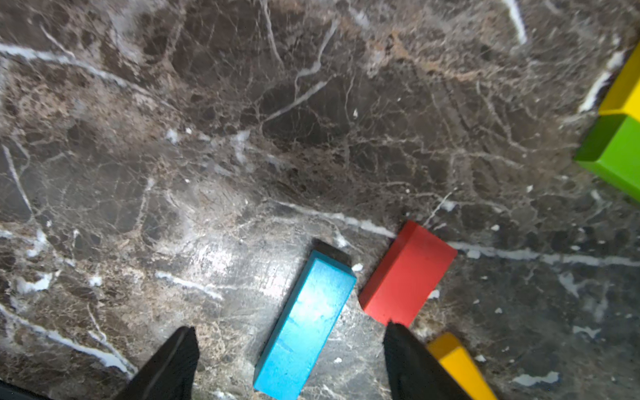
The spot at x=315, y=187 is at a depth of 177mm.
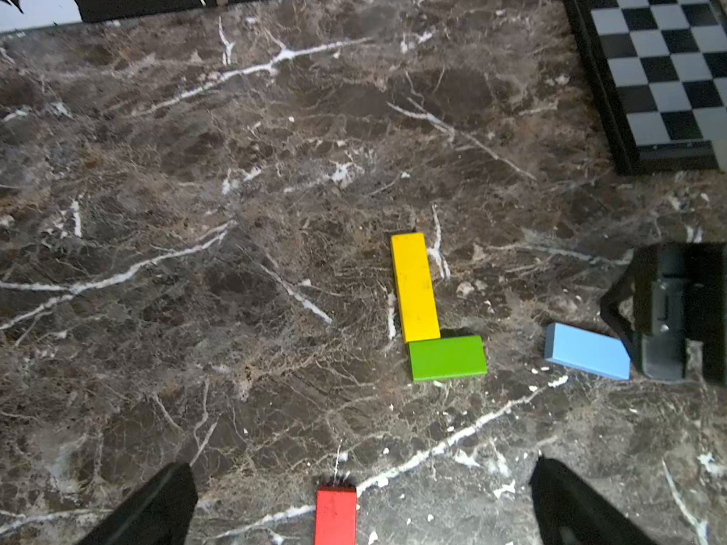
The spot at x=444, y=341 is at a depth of 288mm.
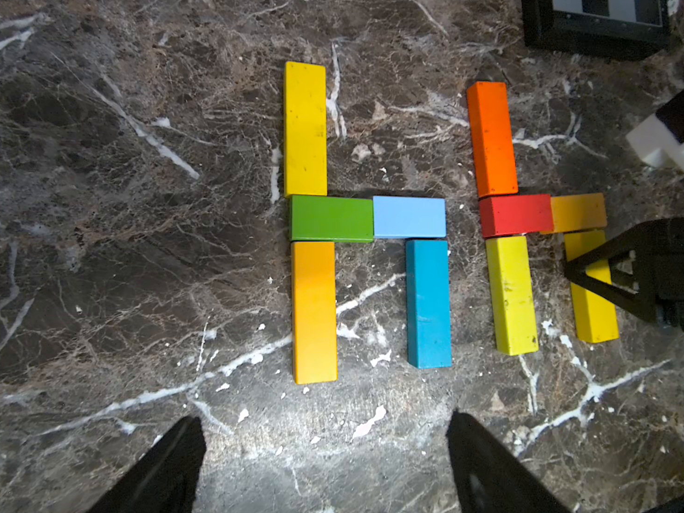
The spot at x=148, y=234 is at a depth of 200mm.
